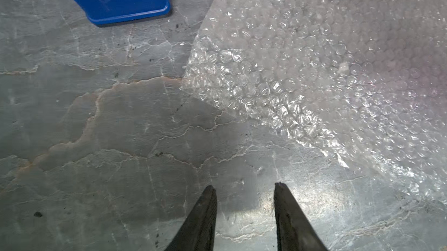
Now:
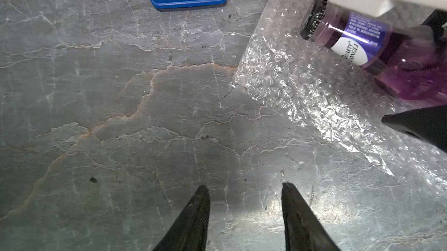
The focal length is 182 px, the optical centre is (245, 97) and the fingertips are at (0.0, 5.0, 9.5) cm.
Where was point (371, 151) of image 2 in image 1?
[325, 145]
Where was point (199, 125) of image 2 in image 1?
[152, 142]
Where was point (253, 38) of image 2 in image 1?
[197, 40]
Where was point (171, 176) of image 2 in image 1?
[125, 199]
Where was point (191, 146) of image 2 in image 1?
[145, 165]
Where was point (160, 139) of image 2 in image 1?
[111, 161]
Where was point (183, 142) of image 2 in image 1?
[136, 162]
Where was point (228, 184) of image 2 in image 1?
[187, 200]
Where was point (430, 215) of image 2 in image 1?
[390, 202]
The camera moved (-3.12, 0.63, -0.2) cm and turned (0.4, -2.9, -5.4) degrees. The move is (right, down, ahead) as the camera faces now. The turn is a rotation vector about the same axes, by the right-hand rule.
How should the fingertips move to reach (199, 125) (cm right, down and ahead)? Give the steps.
In image 1: (152, 142)
Lens distortion: small
With the camera's turn undone = (152, 142) rotated by (-0.4, 2.9, 5.4) degrees = (159, 134)
Parallax in x = 159 - 199 = -40 px
Pixels from centre = 159 - 245 = -86 px
Depth = (focal length × move right - pixels from centre × move ahead) / parallax = (182 × (-3.12) - (-86) × (-0.2)) / (-40) = (-567.84 - 17.2) / (-40) = -585.04 / (-40) = 14.6 cm
Right of the camera = (x - centre x) × depth / focal length = (199 - 245) × 14.6 / 182 = -3.7 cm
Down from the camera = (y - centre y) × depth / focal length = (125 - 97) × 14.6 / 182 = 2.2 cm
From the fingertips = (right, down, depth) - fingertips = (-3.7, 2.2, 14.6) - (0.0, 5.0, 9.5) = (-3.7, -2.8, 5.1) cm
Between the fingers? no
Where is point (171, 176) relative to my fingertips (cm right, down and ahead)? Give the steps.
In image 1: (125, 199)
Lens distortion: small
With the camera's turn undone = (125, 199) rotated by (-0.4, 2.9, 5.4) degrees = (129, 186)
Parallax in x = 129 - 171 = -42 px
Pixels from centre = 129 - 245 = -116 px
Depth = (focal length × move right - pixels from centre × move ahead) / parallax = (182 × (-3.12) - (-116) × (-0.2)) / (-42) = (-567.84 - 23.2) / (-42) = -591.04 / (-42) = 14.1 cm
Right of the camera ≈ -5.7 cm
Down from the camera ≈ 5.8 cm
From the fingertips = (right, down, depth) - fingertips = (-5.7, 5.8, 14.1) - (0.0, 5.0, 9.5) = (-5.7, 0.8, 4.6) cm
Between the fingers? no
